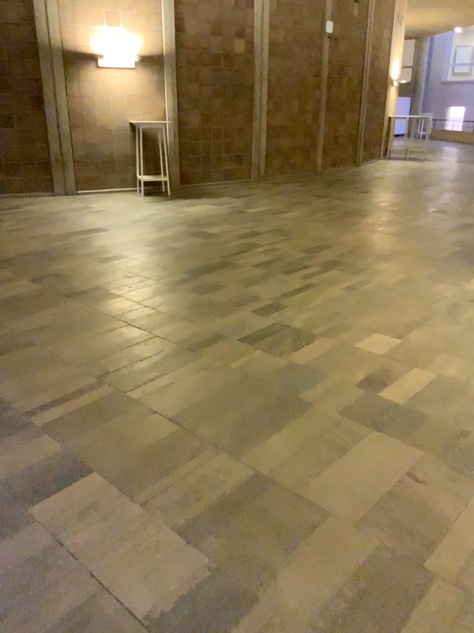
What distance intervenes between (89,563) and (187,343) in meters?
1.75

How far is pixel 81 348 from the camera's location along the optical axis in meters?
3.28

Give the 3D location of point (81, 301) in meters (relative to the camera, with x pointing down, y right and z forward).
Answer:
(-0.06, -1.19, 4.03)

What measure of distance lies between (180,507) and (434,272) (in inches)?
142

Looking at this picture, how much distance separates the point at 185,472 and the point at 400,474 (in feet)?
2.90

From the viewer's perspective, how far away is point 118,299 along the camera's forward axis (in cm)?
410

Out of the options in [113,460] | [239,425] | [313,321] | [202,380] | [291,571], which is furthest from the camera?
[313,321]

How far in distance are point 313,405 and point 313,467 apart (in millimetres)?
503

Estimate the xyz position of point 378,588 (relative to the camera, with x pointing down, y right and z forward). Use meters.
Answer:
(0.88, 0.45, 1.65)

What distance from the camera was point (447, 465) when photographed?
2.21 m

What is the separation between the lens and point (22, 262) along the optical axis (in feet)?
16.2

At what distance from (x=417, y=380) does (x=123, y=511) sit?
1.74 metres

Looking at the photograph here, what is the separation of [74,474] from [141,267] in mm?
2961

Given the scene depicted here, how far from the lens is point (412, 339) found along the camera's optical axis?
3439 millimetres

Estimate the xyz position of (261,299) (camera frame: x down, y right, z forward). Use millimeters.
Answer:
(-81, 201, 4117)

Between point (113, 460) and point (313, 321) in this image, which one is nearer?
point (113, 460)

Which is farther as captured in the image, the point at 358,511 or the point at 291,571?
the point at 358,511

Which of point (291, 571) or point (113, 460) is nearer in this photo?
point (291, 571)

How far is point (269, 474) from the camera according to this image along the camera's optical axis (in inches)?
85.2

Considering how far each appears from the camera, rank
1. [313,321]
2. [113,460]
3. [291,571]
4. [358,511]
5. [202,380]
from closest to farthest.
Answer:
1. [291,571]
2. [358,511]
3. [113,460]
4. [202,380]
5. [313,321]

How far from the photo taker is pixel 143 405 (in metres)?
2.67

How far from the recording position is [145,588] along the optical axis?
1.65 metres

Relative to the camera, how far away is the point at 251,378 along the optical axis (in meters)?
2.94
